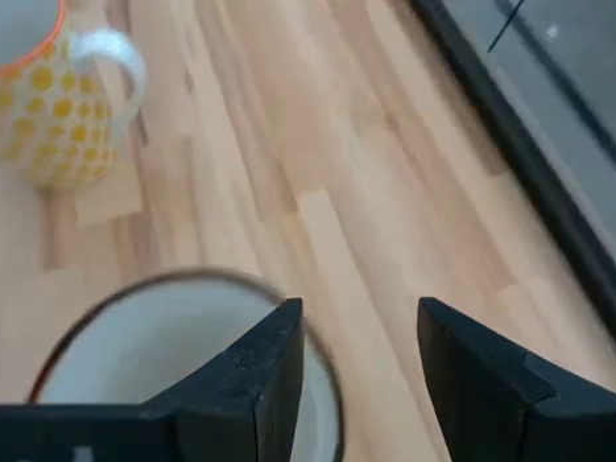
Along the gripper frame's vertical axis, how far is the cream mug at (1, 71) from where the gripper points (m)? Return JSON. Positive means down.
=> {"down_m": -0.060}
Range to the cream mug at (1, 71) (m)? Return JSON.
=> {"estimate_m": 0.186}
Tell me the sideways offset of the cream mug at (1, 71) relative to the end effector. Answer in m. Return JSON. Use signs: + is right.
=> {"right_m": -0.154}
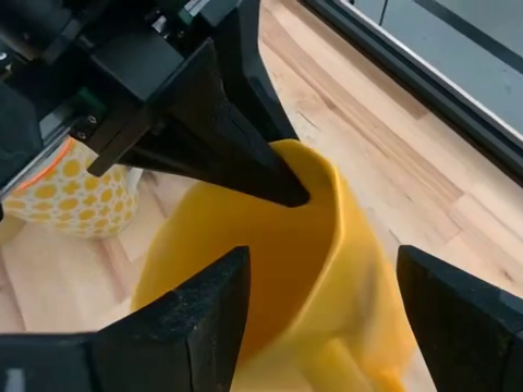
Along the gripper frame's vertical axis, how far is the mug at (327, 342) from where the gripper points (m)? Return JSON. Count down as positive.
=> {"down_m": 0.014}
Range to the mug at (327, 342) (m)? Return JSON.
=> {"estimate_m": 0.095}
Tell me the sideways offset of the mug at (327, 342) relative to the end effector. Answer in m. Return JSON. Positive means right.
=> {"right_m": -0.002}
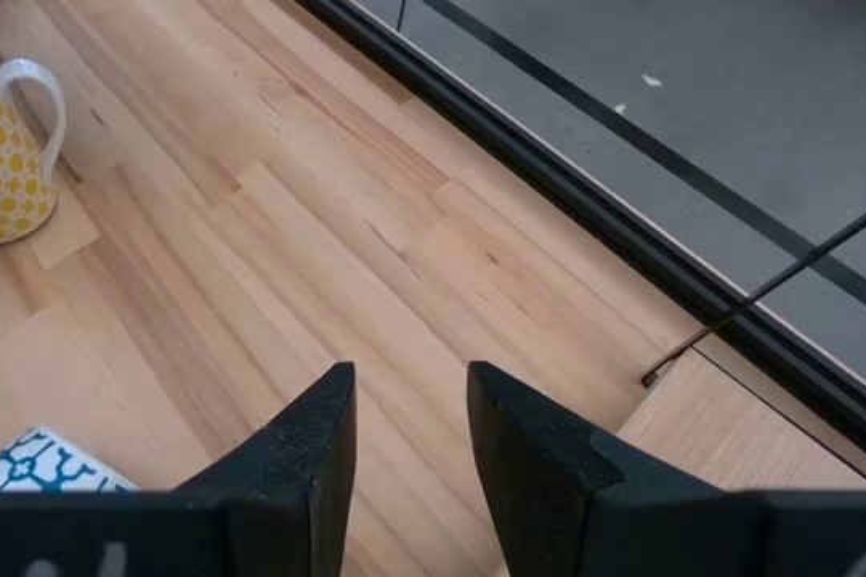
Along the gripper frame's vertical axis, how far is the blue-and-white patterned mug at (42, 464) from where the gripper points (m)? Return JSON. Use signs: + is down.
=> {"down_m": 0.087}
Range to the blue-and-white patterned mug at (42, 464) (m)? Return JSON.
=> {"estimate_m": 0.216}
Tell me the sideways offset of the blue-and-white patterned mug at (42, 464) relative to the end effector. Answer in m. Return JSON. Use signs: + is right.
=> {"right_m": -0.148}
